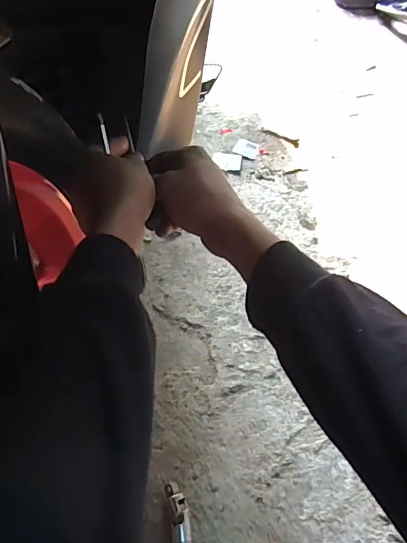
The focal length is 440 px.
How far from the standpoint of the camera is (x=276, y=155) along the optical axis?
0.902 m

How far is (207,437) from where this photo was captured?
1.931 ft

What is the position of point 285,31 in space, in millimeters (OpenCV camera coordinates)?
(225, -661, 1187)

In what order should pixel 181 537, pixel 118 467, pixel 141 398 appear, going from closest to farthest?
1. pixel 118 467
2. pixel 141 398
3. pixel 181 537

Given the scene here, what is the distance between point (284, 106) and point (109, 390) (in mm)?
921

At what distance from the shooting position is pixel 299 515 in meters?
0.546

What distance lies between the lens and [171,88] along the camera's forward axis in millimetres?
459

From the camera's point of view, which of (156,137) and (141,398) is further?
(156,137)

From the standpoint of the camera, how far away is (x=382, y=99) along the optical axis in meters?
0.994

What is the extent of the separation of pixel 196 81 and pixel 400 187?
57.4cm

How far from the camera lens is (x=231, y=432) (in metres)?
0.593

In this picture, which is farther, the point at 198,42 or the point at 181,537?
the point at 181,537

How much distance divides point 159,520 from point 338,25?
1.257 metres

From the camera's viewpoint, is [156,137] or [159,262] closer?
[156,137]

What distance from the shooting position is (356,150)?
3.000 ft

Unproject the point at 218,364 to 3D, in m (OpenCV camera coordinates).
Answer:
(0.022, 0.136, 0.644)

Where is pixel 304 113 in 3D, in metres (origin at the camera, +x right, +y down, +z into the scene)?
(0.225, -0.352, 0.969)

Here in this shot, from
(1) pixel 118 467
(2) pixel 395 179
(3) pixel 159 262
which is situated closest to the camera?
(1) pixel 118 467

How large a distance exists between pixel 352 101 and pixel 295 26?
14.20 inches

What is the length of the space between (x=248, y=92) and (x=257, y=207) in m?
0.347

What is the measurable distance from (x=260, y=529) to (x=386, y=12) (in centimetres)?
129.6

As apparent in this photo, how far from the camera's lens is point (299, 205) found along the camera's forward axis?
83.1cm

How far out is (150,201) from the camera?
1.117ft
